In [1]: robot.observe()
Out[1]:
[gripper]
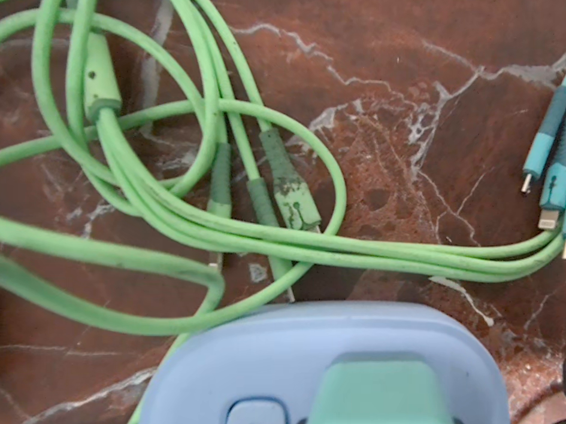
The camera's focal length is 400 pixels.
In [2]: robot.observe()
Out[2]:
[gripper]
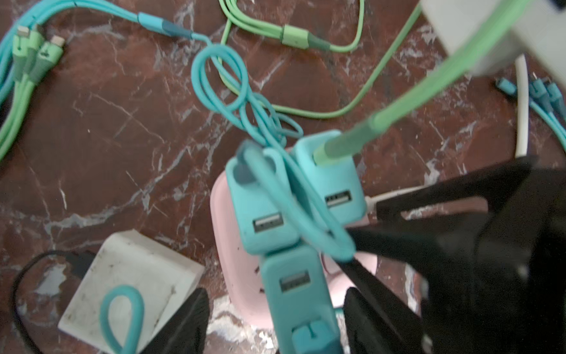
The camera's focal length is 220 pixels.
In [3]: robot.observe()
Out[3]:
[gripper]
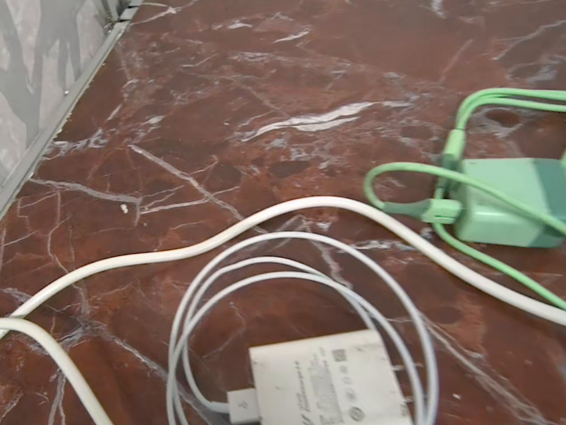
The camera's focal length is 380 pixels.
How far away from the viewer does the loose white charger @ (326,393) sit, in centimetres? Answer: About 16.9 centimeters
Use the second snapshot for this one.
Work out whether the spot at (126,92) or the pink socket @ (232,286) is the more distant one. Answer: The spot at (126,92)
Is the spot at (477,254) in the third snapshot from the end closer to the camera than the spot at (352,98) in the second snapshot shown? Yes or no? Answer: Yes
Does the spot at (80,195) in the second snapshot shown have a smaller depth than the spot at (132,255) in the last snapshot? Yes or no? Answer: Yes
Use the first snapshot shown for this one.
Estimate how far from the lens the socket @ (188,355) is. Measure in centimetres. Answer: About 10.9 centimeters
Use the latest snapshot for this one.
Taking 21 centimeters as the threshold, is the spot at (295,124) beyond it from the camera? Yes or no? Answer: Yes
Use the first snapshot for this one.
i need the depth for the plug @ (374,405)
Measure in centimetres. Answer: About 6.8 centimeters
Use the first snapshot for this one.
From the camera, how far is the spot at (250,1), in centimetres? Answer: About 14.4 centimeters
